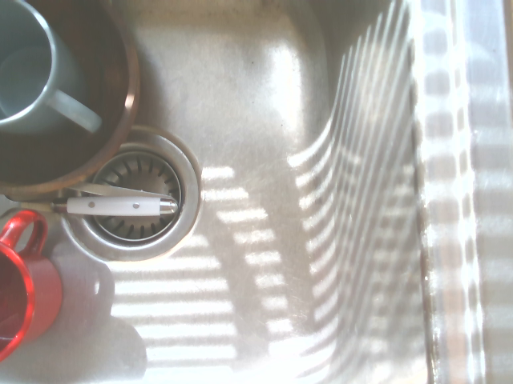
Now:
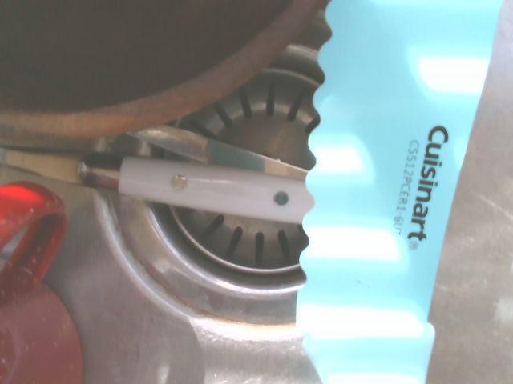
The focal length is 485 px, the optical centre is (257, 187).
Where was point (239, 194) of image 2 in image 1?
[118, 206]
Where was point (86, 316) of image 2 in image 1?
[62, 267]
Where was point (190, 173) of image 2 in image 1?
[96, 200]
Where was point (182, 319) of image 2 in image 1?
[102, 263]
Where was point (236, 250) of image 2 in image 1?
[130, 234]
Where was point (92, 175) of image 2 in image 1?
[56, 207]
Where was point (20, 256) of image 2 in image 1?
[30, 242]
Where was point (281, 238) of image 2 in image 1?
[152, 226]
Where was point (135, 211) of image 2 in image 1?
[77, 220]
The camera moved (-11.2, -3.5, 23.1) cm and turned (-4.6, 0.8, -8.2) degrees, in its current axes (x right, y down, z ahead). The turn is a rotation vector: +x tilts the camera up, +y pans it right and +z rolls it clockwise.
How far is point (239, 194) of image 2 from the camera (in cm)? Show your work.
In image 1: (118, 206)
Lens distortion: small
With the camera's turn undone = (118, 206) rotated by (4.6, -0.8, 8.2) degrees = (112, 147)
Parallax in x = 112 - 239 = -127 px
Pixels from centre = 112 - 257 = -145 px
Depth = (focal length * move right - pixels from centre * move ahead) / parallax = (485 * (-11.2) - (-145) * 23.1) / (-127) = (-5432 - (-3349.5)) / (-127) = -2082.5 / (-127) = 16.4 cm
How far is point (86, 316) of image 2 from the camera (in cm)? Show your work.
In image 1: (62, 267)
Lens distortion: small
With the camera's turn undone = (62, 267) rotated by (4.6, -0.8, 8.2) degrees = (49, 199)
Parallax in y = 199 - 316 = -117 px
Pixels from centre = 199 - 187 = 12 px
Depth = (focal length * move down - pixels from centre * move ahead) / parallax = (485 * (-3.5) - 12 * 23.1) / (-117) = (-1697.5 - 277.2) / (-117) = -1974.7 / (-117) = 16.9 cm
